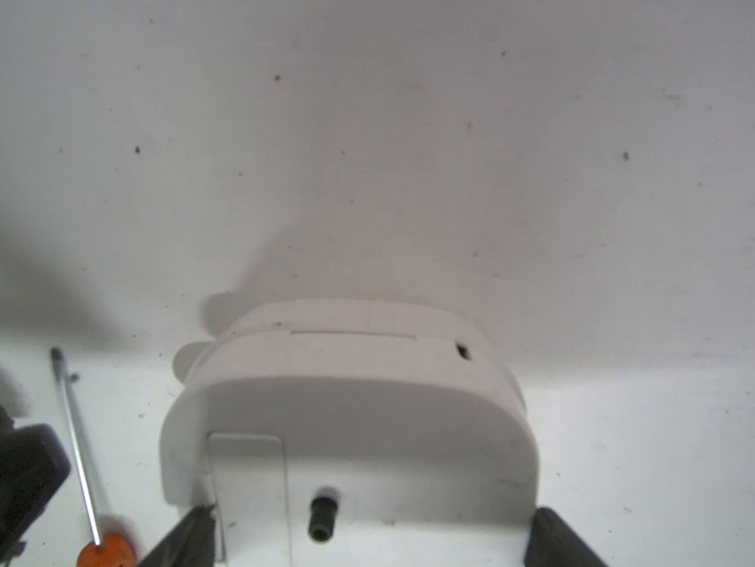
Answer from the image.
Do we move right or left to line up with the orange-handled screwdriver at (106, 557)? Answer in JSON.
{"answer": "left"}
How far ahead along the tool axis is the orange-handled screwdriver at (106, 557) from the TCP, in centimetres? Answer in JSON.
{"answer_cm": 3}
